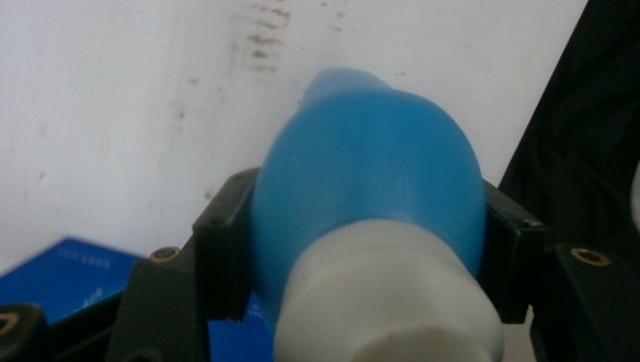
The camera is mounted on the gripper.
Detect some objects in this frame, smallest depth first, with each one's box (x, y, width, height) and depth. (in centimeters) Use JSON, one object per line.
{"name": "blue box", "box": [0, 238, 273, 124], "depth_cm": 27.9}
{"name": "black cloth", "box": [500, 0, 140, 275], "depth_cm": 38.8}

